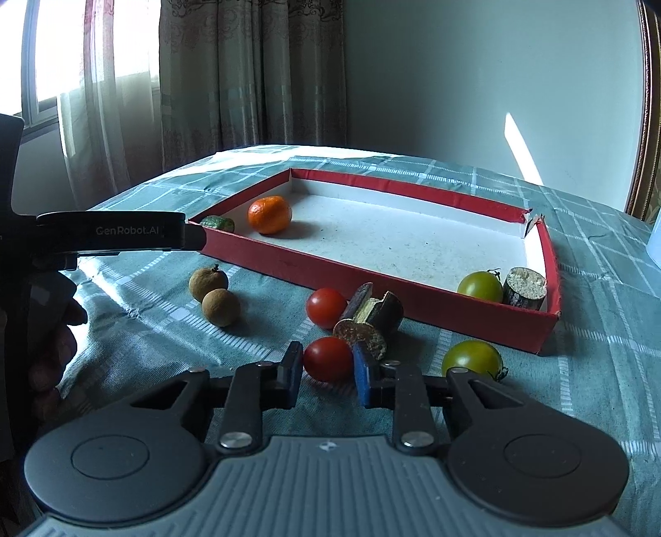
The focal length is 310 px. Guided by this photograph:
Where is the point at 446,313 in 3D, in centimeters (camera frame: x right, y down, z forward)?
(7.5, 2.4, 18.5)

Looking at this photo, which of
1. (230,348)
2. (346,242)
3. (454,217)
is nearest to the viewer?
(230,348)

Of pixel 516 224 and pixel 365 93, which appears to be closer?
pixel 516 224

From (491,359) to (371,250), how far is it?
165 millimetres

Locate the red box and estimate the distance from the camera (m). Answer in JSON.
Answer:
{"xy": [413, 298], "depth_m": 0.189}

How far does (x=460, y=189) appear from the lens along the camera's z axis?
1.448ft

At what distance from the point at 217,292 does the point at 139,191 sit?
421 mm

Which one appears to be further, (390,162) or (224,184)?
(390,162)

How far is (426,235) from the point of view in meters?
0.306

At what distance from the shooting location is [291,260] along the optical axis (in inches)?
8.80

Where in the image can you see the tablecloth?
[598, 371]

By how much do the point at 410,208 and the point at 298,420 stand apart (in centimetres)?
28.0

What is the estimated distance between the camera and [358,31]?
1027 millimetres

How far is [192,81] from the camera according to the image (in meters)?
0.791

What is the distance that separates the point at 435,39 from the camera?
0.862m

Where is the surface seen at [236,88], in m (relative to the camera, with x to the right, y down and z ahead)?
(-0.291, -0.603, 0.827)

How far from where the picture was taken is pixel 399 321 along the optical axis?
0.594ft

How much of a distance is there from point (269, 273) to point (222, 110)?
2.898 feet

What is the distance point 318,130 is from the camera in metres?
1.225
